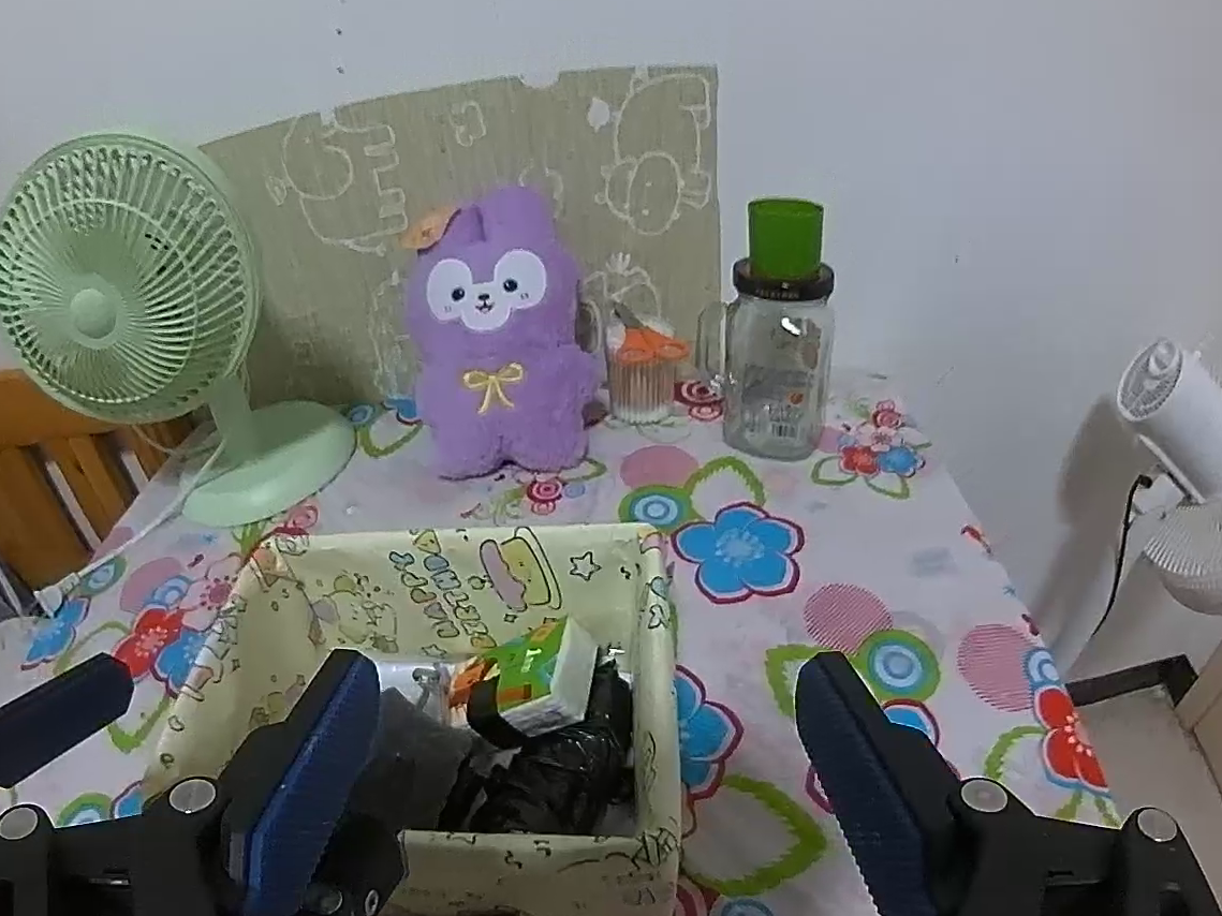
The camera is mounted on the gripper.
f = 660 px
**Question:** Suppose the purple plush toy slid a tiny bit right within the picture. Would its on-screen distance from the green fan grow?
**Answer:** yes

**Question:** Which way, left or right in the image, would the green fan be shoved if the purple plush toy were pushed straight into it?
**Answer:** left

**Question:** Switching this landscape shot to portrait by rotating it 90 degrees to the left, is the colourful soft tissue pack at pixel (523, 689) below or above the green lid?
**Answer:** below

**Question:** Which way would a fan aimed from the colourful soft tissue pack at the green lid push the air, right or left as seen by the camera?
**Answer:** right

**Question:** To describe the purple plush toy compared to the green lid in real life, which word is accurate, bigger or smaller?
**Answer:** bigger

